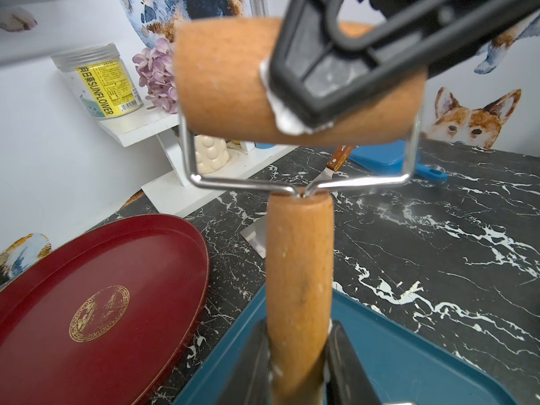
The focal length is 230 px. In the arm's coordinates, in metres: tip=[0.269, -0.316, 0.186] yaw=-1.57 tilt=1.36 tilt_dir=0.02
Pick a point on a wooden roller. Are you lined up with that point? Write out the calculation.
Wooden roller: pixel (299, 269)
Where the gripper would land if lowered vertically: (300, 332)
Offset right in the picture ≈ 0.003 m
Offset up in the picture ≈ 0.000 m
Picture right, in the arm's axes = (cos(yaw), sin(yaw)) = (cos(-1.57), sin(-1.57)) = (0.001, -1.000)
Picture up, in the arm's axes = (-sin(yaw), cos(yaw)) = (1.000, 0.001)
Move = offset right × picture right + offset up × picture up = 0.003 × (0.001, -1.000) + 0.000 × (1.000, 0.001) = (0.000, -0.003) m
New position = tip + move = (0.269, -0.316) + (0.000, -0.003) = (0.269, -0.319) m
Distance to move = √(0.000² + (-0.003)²) = 0.003 m
Lined up (within 0.02 m)? 0.003 < 0.02, so yes
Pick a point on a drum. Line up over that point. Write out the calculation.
Drum: pixel (227, 82)
Where the gripper would land if lowered vertically: (300, 332)
Offset right in the picture ≈ -0.011 m
Offset up in the picture ≈ 0.021 m
Picture right, in the arm's axes = (cos(yaw), sin(yaw)) = (cos(-1.57), sin(-1.57)) = (0.001, -1.000)
Picture up, in the arm's axes = (-sin(yaw), cos(yaw)) = (1.000, 0.001)
Move = offset right × picture right + offset up × picture up = -0.011 × (0.001, -1.000) + 0.021 × (1.000, 0.001) = (0.021, 0.011) m
New position = tip + move = (0.269, -0.316) + (0.021, 0.011) = (0.290, -0.305) m
Distance to move = √(0.021² + 0.011²) = 0.024 m
Already lined up (within 0.02 m)? 0.024 ≥ 0.02, so no
